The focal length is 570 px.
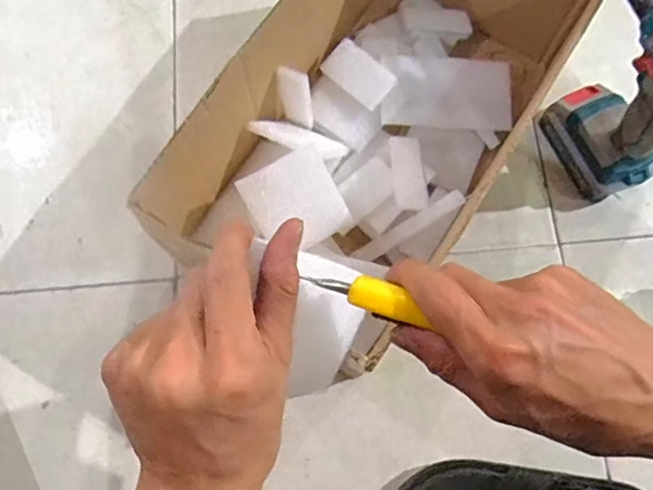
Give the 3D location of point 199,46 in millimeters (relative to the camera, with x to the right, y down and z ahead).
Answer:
(-149, -233, 663)

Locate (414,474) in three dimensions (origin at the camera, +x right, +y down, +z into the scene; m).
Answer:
(0.081, 0.212, 0.524)

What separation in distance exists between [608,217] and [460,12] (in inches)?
10.63

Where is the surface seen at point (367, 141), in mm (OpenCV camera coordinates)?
(42, -105, 578)

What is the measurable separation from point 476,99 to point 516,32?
0.281ft

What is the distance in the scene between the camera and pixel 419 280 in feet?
0.86

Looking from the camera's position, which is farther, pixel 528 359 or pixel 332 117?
pixel 332 117

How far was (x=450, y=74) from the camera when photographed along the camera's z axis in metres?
0.59

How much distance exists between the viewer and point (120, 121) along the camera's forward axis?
2.094 ft

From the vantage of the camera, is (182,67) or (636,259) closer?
(636,259)

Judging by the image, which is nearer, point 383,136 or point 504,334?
point 504,334

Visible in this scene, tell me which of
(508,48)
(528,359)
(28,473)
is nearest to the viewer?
(528,359)

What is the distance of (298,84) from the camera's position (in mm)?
538

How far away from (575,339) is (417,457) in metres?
0.34

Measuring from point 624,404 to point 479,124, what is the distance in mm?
414

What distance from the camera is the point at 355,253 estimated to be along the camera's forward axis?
0.59 metres

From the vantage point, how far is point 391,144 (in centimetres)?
57.1

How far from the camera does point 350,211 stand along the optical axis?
0.55 m

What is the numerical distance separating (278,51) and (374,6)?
7.87 inches

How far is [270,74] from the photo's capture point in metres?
0.53

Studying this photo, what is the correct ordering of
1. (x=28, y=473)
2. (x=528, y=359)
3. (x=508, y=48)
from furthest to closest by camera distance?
(x=508, y=48) → (x=28, y=473) → (x=528, y=359)

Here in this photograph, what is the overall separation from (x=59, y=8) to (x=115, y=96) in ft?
0.47

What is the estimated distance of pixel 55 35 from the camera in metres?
0.67
